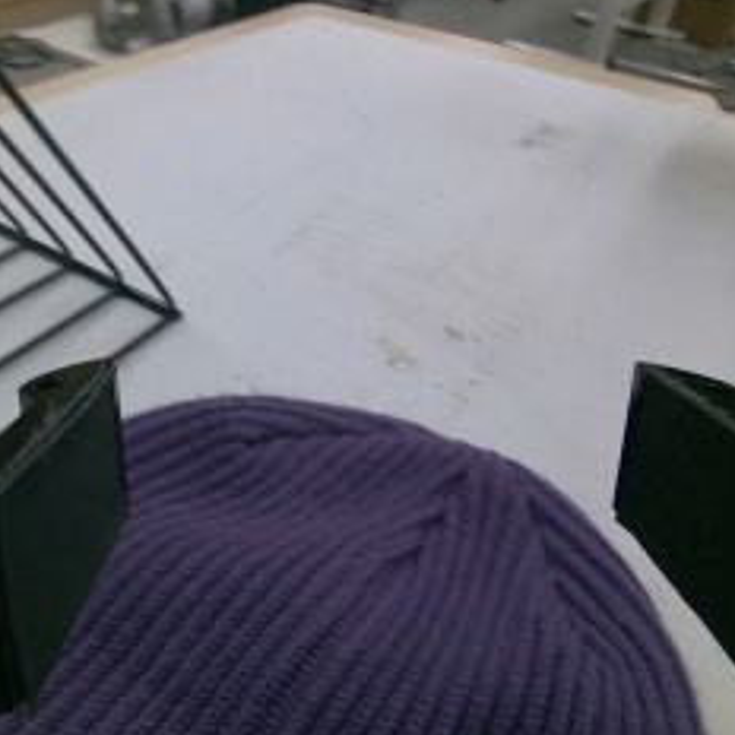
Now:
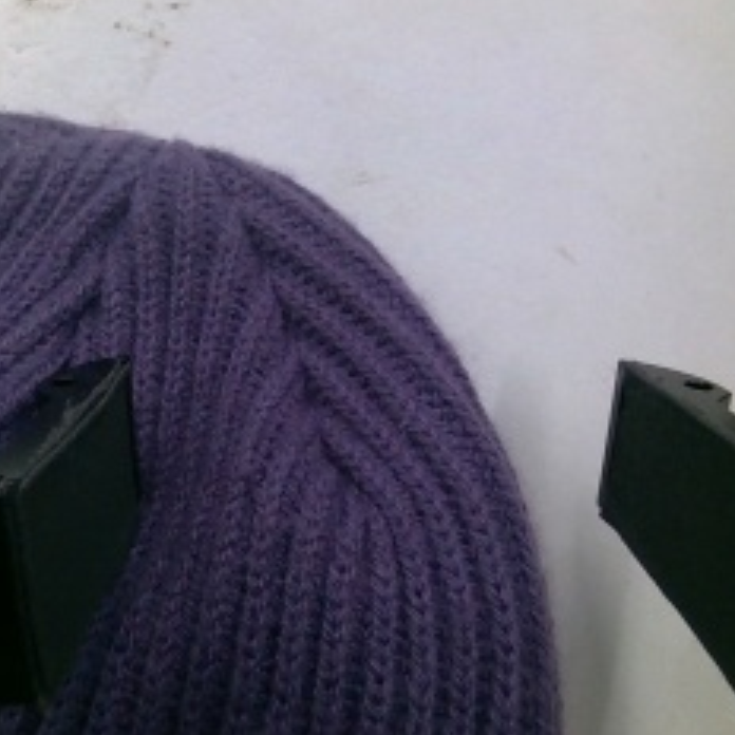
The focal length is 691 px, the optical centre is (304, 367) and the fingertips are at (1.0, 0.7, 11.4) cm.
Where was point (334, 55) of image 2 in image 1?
[565, 426]
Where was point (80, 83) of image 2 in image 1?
[415, 411]
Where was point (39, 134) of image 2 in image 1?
[415, 431]
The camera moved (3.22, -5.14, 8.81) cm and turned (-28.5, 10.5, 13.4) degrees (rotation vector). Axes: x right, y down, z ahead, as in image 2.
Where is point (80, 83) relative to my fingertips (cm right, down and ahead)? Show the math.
Match in image 1: (415, 411)
Lens distortion: small
With the camera's turn undone = (415, 411) rotated by (28.5, -10.5, -13.4) degrees = (255, 36)
Disparity in x = 255 - 80 = 175 px
Pixels from centre = 255 - 304 = -49 px
Depth = (focal length × move right - pixels from centre × move ahead) / disparity = (691 × 3.22 - (-49) × 8.81) / 175 = (2225.02 - (-431.69)) / 175 = 2656.71 / 175 = 15.2 cm
Right of the camera = (x - centre x) × depth / focal length = (80 - 304) × 15.2 / 691 = -4.9 cm
Down from the camera = (y - centre y) × depth / focal length = (83 - 367) × 15.2 / 691 = -6.2 cm
Offset = (right, down, depth) - fingertips = (-4.9, -6.2, 15.2) - (1.0, 0.7, 11.4) = (-5.9, -6.9, 3.8) cm
Between the fingers? no
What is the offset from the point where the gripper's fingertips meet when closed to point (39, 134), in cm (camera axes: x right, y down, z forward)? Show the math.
Match in image 1: (415, 431)
Lens distortion: small
With the camera's turn undone = (415, 431) rotated by (28.5, -10.5, -13.4) degrees = (260, 59)
Disparity in x = 260 - 39 = 221 px
Pixels from centre = 260 - 304 = -44 px
Depth = (focal length × move right - pixels from centre × move ahead) / disparity = (691 × 3.22 - (-44) × 8.81) / 221 = (2225.02 - (-387.64)) / 221 = 2612.66 / 221 = 11.8 cm
Right of the camera = (x - centre x) × depth / focal length = (39 - 304) × 11.8 / 691 = -4.5 cm
Down from the camera = (y - centre y) × depth / focal length = (134 - 367) × 11.8 / 691 = -4.0 cm
Offset = (right, down, depth) - fingertips = (-4.5, -4.0, 11.8) - (1.0, 0.7, 11.4) = (-5.5, -4.7, 0.4) cm
Between the fingers? no
